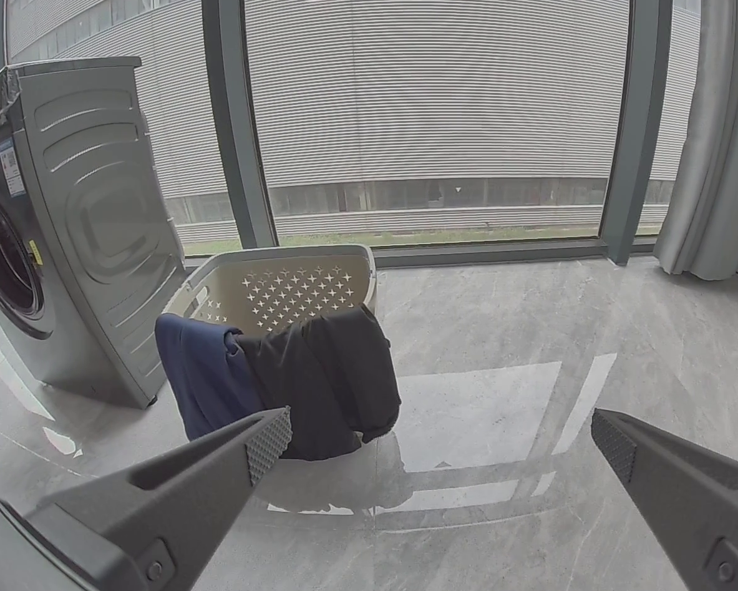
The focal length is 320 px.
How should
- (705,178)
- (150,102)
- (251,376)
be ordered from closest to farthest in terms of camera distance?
(251,376), (705,178), (150,102)

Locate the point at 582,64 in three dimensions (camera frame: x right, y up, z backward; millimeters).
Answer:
(760, 841, -825)

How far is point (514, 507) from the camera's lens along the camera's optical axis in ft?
1.703

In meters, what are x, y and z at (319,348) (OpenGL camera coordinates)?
(-0.076, -0.080, -0.497)

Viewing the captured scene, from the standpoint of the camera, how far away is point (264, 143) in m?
1.137

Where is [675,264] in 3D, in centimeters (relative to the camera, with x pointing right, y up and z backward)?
(120.7, 8.3, -92.4)

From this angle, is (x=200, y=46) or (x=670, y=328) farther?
(x=200, y=46)

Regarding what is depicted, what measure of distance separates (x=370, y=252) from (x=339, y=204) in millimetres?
674

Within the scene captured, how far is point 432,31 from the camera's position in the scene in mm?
848

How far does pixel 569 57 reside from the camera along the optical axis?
81.9cm

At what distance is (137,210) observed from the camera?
75.8 cm

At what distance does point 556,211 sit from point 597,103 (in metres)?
0.486

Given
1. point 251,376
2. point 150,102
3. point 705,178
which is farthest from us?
point 150,102

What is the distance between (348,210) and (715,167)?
142.8cm

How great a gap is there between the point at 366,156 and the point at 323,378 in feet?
2.943

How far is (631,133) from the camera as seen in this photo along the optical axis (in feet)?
2.847

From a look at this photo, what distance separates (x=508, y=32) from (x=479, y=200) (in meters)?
0.650

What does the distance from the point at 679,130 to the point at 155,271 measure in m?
1.949

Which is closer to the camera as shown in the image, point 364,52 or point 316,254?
point 316,254

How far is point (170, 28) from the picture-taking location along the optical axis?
2.834 feet

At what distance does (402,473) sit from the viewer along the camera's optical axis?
0.624 m

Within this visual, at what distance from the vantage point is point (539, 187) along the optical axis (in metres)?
1.133

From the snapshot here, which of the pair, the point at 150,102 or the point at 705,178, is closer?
the point at 705,178
